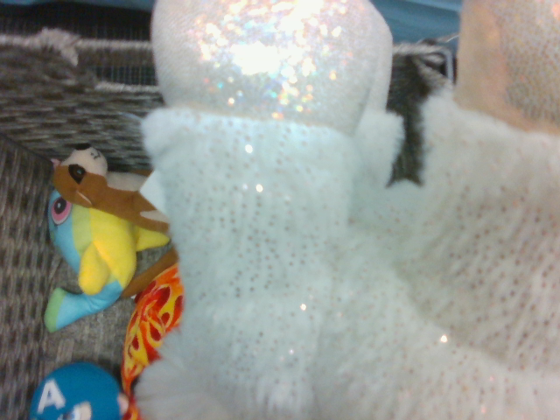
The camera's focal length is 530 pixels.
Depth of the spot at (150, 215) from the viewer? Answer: Close to 48.3 cm.
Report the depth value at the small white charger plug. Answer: I'd need a view that shows the small white charger plug, and this one doesn't.
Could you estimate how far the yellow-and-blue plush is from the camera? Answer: Its depth is about 49.1 cm.
